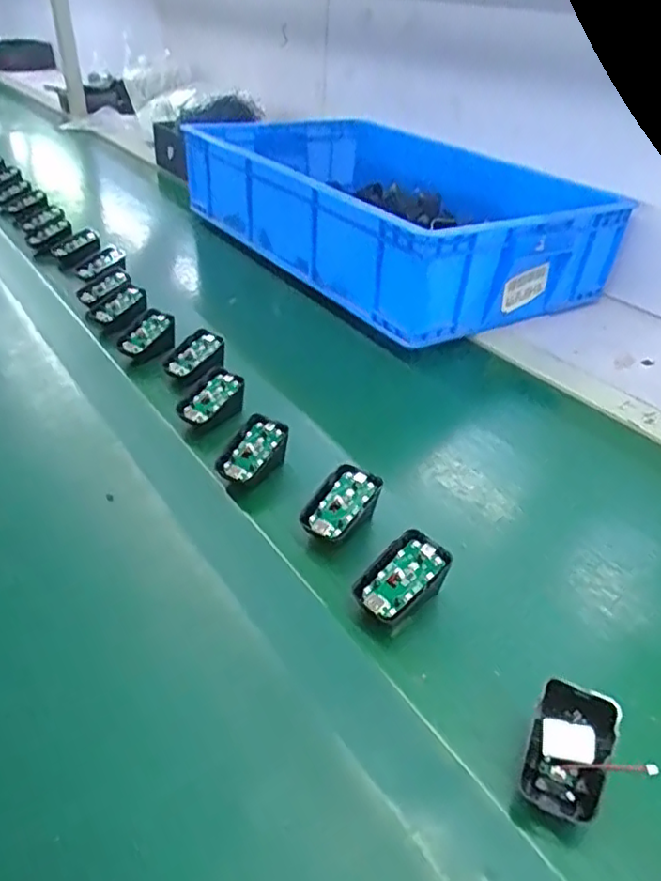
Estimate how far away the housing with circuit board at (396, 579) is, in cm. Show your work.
Endpoints: (437, 544), (371, 617)
Physical span ≈ 7.2 cm
Apparent span = √((437 − 371)² + (617 − 544)²) = 98 px
Focal length ≈ 630 px
Distance = focal length × physical span / apparent span = 630 × 7.2 / 98 = 46.3 cm
